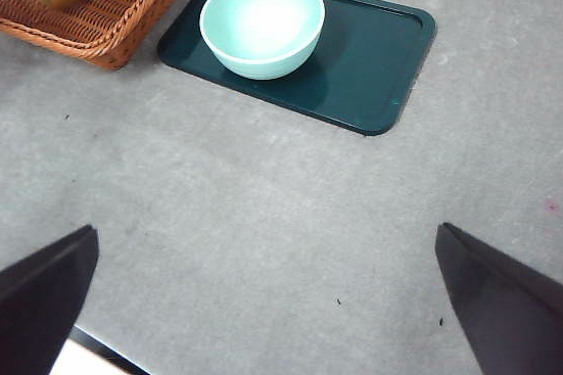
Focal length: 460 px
### Are the gripper fingertips closer than 20 centimetres to the teal bowl at (262, 21)?
(A) Yes (B) No
B

